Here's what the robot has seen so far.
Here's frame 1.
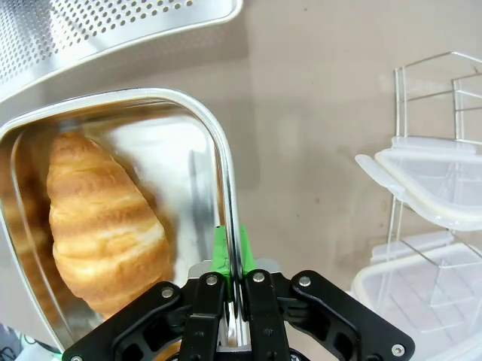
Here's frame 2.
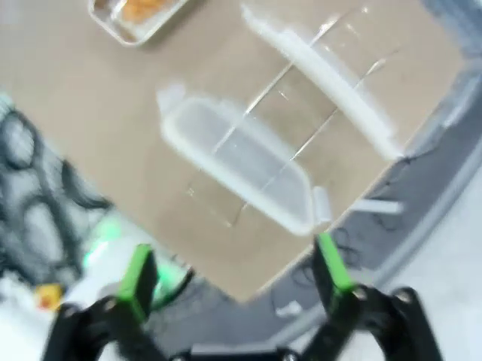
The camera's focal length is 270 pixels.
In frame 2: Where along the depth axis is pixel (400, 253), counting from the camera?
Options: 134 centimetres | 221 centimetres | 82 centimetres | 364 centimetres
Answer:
134 centimetres
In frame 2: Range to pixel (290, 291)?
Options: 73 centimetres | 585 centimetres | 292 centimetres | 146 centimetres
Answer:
146 centimetres
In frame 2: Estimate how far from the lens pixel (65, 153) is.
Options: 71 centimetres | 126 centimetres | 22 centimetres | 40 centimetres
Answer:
40 centimetres
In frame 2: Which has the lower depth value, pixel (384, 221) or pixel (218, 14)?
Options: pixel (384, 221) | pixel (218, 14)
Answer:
pixel (218, 14)
